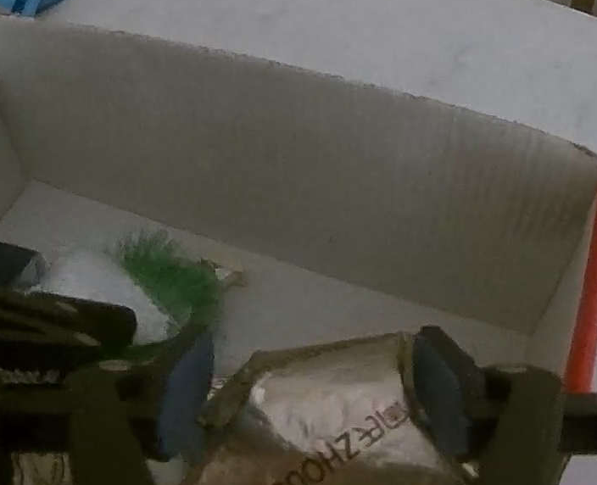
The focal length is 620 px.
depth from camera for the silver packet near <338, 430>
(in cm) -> 12.6 centimetres
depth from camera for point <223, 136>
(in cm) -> 23.4 centimetres
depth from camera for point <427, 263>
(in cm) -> 23.8 centimetres
